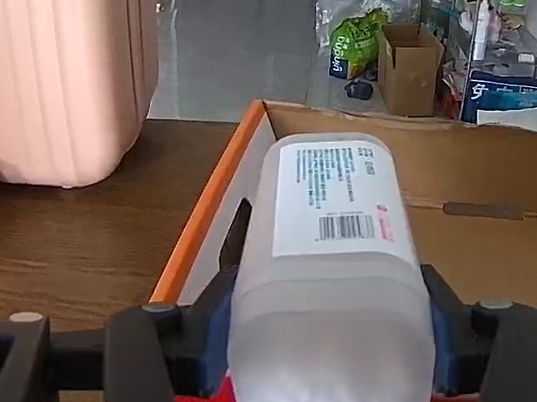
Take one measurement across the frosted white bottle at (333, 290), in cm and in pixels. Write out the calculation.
Physical size ≈ 3.6 cm
Endpoints: (235, 290), (425, 290)
Apparent size = 425 - 235 = 190 px
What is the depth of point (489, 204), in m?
0.42
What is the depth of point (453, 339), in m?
0.10
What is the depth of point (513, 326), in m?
0.10
